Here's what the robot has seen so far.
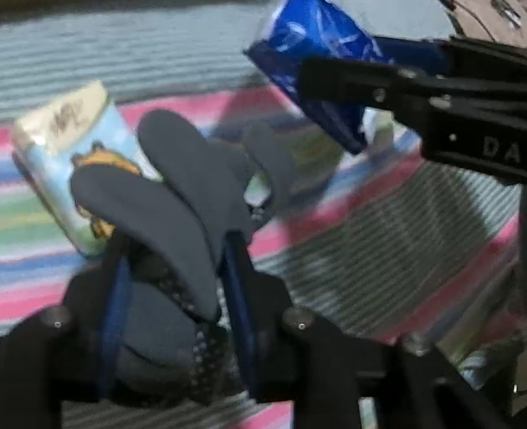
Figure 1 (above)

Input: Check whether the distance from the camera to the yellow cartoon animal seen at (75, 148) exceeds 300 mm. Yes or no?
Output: No
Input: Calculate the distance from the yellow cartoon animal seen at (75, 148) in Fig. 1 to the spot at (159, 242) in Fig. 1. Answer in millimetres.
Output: 73 mm
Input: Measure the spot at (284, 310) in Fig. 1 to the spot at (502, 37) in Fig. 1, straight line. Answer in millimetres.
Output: 836 mm
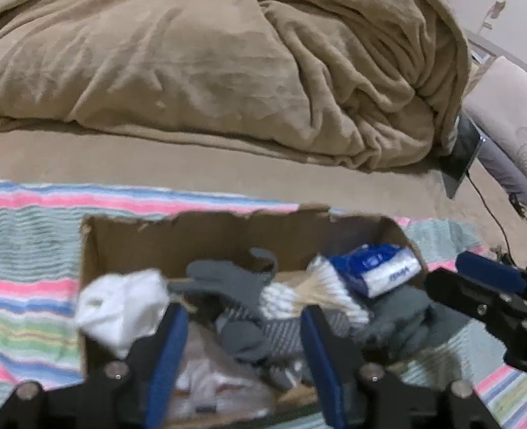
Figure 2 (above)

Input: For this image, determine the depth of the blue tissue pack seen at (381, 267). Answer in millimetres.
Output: 219 mm
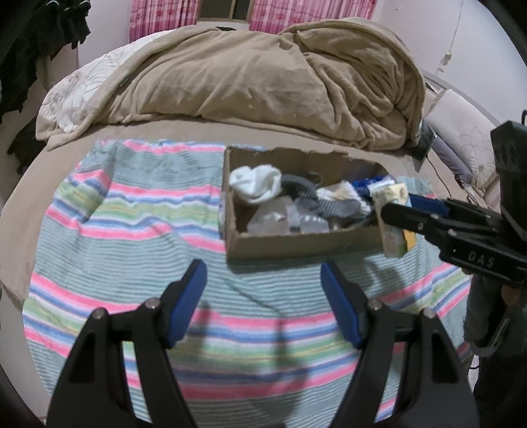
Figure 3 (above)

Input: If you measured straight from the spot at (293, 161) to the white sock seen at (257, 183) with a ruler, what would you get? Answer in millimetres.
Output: 104 mm
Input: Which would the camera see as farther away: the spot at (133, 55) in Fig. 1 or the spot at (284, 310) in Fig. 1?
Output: The spot at (133, 55) in Fig. 1
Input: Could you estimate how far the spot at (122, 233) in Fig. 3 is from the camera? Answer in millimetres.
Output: 211 mm
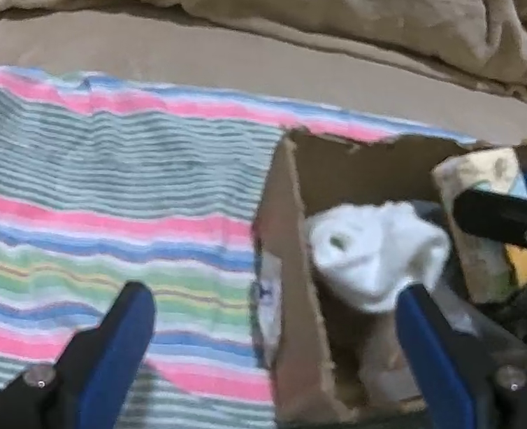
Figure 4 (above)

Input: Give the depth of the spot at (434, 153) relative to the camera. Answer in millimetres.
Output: 214 mm
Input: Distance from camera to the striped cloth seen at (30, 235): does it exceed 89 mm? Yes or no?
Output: Yes
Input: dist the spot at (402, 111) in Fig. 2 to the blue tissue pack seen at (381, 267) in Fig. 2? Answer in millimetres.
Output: 420 mm
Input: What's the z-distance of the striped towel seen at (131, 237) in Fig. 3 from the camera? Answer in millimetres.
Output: 212 mm
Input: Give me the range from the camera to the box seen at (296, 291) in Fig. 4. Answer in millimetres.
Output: 160 mm
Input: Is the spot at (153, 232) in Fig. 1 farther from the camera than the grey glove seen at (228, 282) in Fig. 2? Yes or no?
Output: No
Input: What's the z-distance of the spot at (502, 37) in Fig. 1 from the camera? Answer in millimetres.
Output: 648 mm
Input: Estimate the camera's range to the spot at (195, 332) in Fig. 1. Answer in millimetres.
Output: 108 mm
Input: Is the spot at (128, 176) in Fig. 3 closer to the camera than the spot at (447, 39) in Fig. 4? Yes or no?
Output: Yes
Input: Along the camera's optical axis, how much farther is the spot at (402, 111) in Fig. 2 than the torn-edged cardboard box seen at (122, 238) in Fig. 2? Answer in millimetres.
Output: 336 mm
